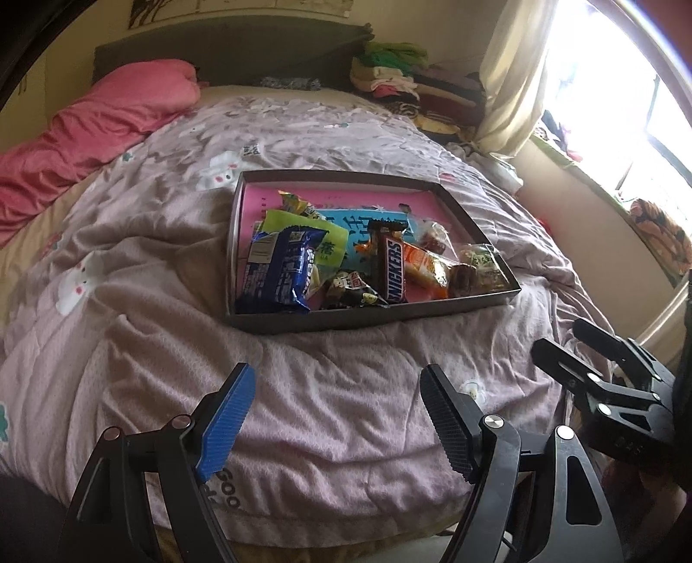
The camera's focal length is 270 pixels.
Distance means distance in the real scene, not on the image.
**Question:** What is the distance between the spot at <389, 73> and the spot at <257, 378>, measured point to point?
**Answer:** About 74.1 in.

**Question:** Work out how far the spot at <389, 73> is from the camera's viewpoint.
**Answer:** About 49.4 in.

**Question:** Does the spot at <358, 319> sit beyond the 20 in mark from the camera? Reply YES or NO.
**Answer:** NO.

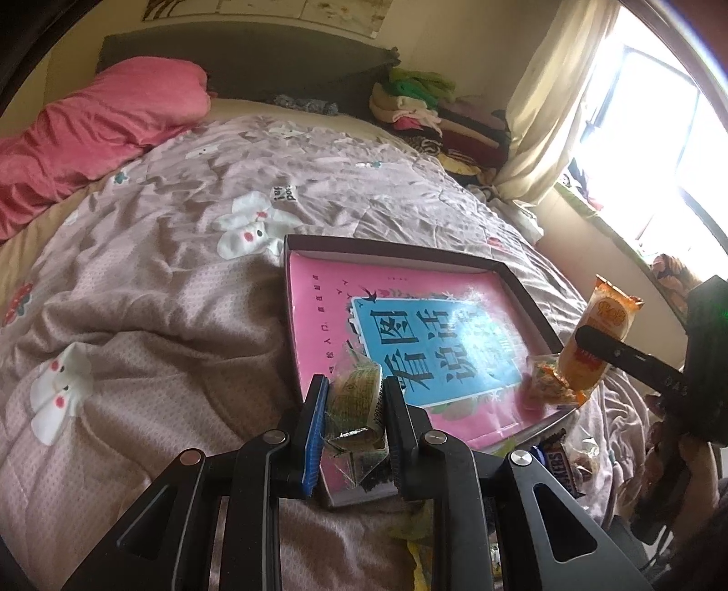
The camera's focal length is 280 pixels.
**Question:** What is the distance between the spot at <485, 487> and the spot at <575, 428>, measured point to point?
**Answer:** About 11.1 in.

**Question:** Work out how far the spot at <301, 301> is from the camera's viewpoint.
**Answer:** About 9.2 in.

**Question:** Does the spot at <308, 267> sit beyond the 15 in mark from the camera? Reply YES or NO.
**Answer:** NO.

